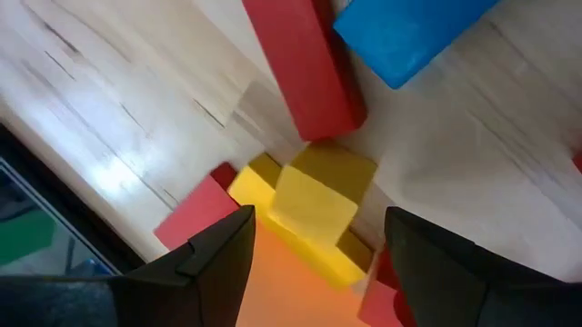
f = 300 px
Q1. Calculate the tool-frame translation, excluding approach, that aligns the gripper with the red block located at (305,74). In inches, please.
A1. left by 0.2, up by 2.0

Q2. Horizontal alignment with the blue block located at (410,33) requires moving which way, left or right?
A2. right

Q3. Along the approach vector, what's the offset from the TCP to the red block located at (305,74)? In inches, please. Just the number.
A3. 0.4

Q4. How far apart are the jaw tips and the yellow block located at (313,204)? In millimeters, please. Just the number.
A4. 6

